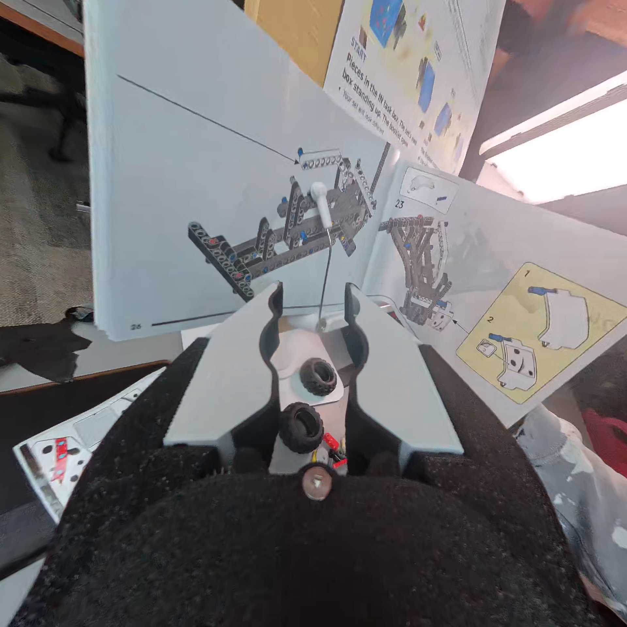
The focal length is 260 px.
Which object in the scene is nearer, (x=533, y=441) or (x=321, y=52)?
(x=321, y=52)

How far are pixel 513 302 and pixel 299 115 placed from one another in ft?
0.529

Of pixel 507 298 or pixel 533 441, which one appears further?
pixel 533 441

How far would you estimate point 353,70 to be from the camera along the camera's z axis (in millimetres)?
140

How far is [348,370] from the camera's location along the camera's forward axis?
1.486 ft

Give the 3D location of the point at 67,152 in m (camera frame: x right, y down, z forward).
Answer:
(-1.391, -0.912, 1.489)

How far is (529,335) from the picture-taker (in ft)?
0.519

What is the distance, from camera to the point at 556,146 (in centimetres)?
44.6

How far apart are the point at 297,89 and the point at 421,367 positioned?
0.426 ft

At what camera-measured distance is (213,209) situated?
114mm

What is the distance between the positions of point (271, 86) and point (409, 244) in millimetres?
147

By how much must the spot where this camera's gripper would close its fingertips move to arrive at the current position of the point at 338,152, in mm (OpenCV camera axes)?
(14, -78, -2)

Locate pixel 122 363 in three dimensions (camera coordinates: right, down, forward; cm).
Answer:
(-18.8, 4.9, 25.9)

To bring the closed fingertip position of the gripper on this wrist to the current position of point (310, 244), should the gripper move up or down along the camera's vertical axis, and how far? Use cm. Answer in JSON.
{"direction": "up", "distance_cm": 2.9}

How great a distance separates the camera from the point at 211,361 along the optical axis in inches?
3.34

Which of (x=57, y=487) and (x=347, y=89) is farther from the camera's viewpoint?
(x=57, y=487)

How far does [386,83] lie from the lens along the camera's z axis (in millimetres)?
165

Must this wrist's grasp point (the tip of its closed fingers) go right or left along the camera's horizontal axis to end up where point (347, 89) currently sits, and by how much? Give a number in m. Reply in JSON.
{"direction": "right", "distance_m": 0.019}

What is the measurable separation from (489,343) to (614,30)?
4643 millimetres

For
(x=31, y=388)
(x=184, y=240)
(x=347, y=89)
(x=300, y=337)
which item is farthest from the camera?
(x=300, y=337)

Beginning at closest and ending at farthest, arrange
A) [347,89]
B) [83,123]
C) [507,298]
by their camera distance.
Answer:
1. [347,89]
2. [507,298]
3. [83,123]

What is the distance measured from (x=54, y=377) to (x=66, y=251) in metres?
1.222

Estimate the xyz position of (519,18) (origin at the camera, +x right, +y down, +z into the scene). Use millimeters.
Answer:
(1165, -1668, 1486)

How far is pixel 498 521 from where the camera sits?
50 mm

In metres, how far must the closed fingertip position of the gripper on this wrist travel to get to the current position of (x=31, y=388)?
0.242

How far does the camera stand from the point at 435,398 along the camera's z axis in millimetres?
74

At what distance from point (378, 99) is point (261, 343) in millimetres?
173
